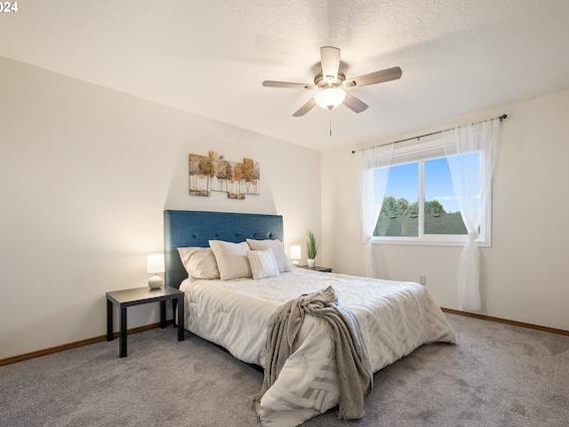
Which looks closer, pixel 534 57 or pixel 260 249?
pixel 534 57

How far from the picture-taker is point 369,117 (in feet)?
12.4

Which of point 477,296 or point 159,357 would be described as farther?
point 477,296

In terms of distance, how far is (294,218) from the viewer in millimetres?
4935

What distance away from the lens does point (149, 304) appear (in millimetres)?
3328

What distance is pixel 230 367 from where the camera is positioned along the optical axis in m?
2.42

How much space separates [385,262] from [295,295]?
2.41m

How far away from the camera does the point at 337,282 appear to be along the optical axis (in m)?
3.04

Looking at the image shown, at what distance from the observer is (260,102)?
338 cm

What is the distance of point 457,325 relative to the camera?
334cm

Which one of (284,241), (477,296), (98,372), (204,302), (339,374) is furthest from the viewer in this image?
(284,241)

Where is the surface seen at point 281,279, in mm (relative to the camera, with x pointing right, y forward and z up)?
(-28, 3240, -711)

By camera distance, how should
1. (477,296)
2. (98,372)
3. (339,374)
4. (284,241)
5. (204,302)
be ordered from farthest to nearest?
(284,241) → (477,296) → (204,302) → (98,372) → (339,374)

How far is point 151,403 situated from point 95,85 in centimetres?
288

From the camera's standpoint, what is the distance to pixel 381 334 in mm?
2229

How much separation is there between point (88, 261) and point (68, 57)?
5.93ft

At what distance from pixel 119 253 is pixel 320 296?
7.28ft

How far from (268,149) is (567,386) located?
13.1 feet

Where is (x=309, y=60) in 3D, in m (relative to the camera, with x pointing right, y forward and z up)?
(0.21, 2.51, 1.27)

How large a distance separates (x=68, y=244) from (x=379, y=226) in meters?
3.95

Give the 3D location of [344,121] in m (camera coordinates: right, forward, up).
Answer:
(0.79, 3.94, 1.21)

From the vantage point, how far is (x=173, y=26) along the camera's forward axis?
7.08 ft

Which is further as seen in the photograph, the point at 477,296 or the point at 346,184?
the point at 346,184
